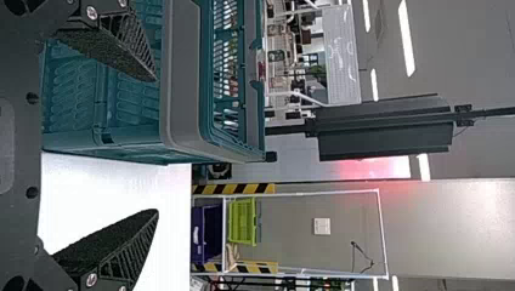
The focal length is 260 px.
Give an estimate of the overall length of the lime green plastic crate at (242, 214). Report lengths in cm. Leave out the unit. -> 31.1
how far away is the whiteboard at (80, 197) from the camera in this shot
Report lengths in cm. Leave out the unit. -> 39.5
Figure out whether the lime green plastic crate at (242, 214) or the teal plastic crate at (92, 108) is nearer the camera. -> teal plastic crate
